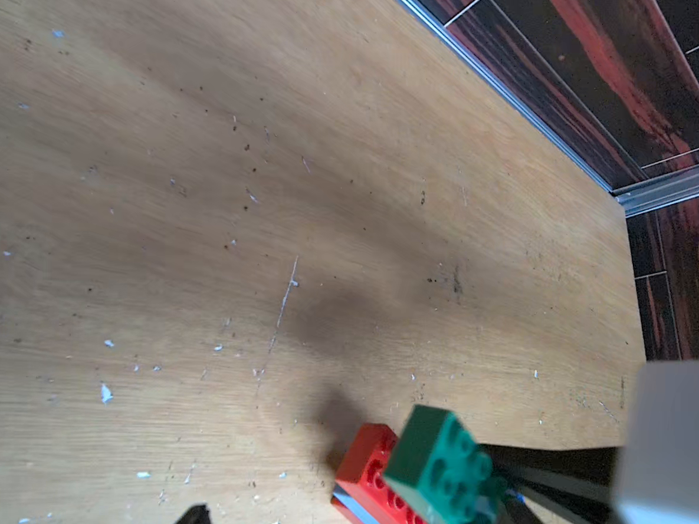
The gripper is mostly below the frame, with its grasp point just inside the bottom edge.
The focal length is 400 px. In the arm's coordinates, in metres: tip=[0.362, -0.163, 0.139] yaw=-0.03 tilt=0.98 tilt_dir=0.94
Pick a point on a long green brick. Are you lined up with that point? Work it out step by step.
Long green brick: at (437, 466)
Where the gripper would land if lowered vertically: (173, 472)
Error right in the picture ~ 0.062 m
Error up in the picture ~ 0.006 m
Picture right, in the arm's axes = (cos(yaw), sin(yaw)) = (cos(-0.03), sin(-0.03)) = (1.000, -0.030)
Picture up, in the arm's axes = (-sin(yaw), cos(yaw)) = (0.030, 1.000)
Move = error right * picture right + error up * picture up = 0.062 * (1.000, -0.030) + 0.006 * (0.030, 1.000) = (0.062, 0.004) m
New position = tip + move = (0.362, -0.163) + (0.062, 0.004) = (0.424, -0.159) m
Distance to move = sqrt(0.062**2 + 0.004**2) = 0.062 m
Lined up (within 0.02 m)? 0.062 >= 0.02, so no
